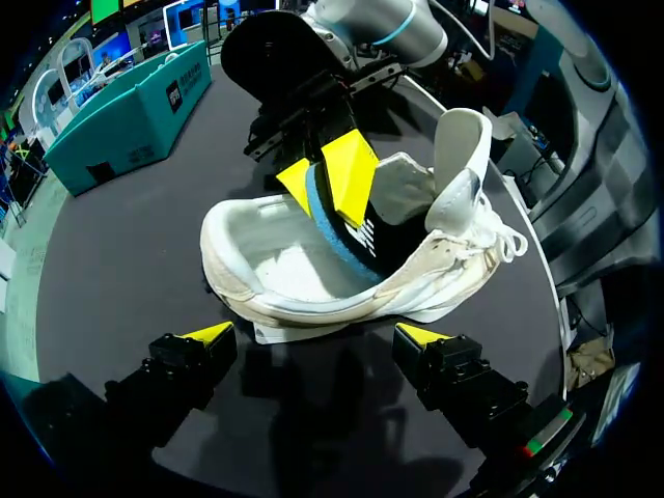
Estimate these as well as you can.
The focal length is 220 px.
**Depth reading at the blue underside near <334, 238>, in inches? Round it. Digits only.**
4

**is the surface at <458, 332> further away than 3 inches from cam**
yep

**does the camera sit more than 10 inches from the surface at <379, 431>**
nope

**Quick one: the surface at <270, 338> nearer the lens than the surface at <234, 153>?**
yep

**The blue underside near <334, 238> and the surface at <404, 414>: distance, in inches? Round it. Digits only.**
7

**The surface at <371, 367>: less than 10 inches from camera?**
yep

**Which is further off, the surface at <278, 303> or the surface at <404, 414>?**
surface at <404, 414>

